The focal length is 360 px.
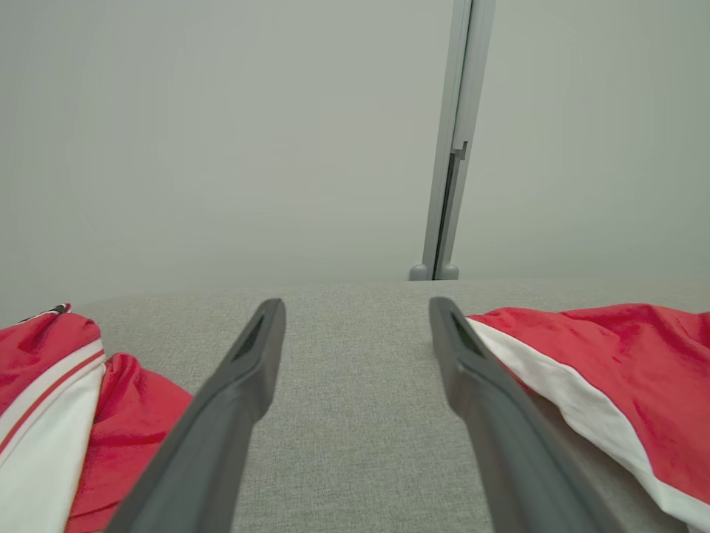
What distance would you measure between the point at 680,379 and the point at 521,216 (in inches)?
23.04

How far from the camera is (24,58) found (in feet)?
1.91

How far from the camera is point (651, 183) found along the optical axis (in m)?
0.78

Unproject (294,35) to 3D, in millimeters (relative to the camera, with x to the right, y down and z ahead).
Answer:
(-98, -381, 611)

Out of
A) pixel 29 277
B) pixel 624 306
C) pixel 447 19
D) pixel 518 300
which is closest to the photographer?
pixel 624 306

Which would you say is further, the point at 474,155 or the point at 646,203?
the point at 646,203

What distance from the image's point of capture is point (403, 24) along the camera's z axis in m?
0.62

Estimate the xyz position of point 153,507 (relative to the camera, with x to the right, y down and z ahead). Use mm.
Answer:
(-30, 36, 52)

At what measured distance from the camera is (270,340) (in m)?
0.09

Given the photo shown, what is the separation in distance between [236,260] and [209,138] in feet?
0.79

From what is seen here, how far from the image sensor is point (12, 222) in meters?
0.69

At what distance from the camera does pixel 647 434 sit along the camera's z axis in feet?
0.69

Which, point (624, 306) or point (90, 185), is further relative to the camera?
point (90, 185)

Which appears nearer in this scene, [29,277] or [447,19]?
[447,19]

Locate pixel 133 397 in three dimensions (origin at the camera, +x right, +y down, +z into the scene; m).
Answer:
(-0.155, 0.092, 0.253)

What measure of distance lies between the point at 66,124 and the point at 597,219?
3.512 ft

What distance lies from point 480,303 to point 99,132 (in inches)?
27.10

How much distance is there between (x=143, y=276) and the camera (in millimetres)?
767

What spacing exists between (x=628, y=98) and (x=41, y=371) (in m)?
0.96

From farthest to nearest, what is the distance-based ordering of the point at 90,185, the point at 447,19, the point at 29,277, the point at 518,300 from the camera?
the point at 29,277, the point at 90,185, the point at 447,19, the point at 518,300

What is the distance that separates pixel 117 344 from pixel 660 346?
485mm

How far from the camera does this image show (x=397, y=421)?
258mm

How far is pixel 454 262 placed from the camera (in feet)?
2.71
